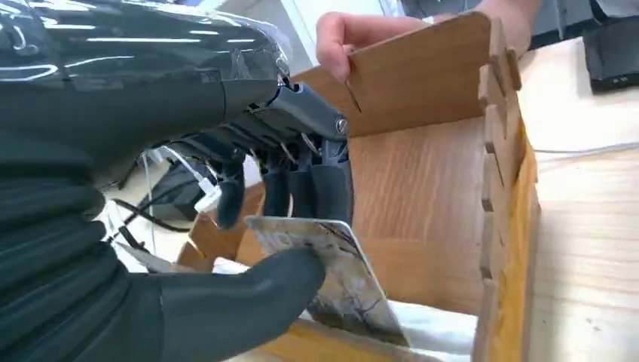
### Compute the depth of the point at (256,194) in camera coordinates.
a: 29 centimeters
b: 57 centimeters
a

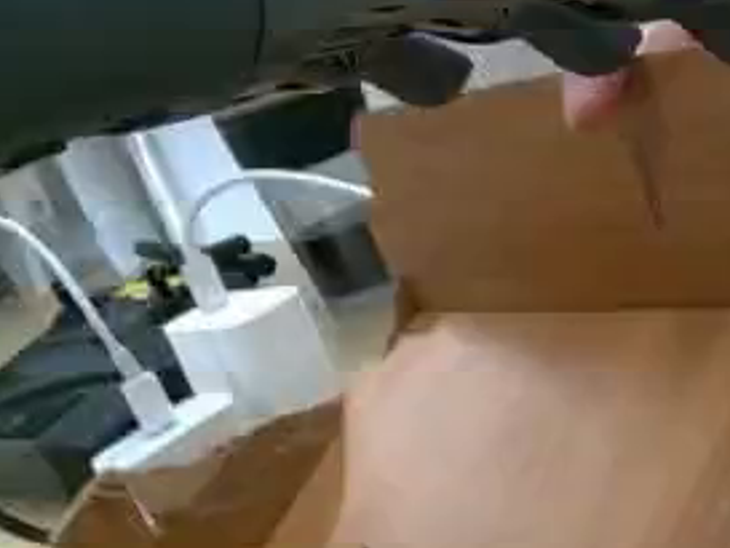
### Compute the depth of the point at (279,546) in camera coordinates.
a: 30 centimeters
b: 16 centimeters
a

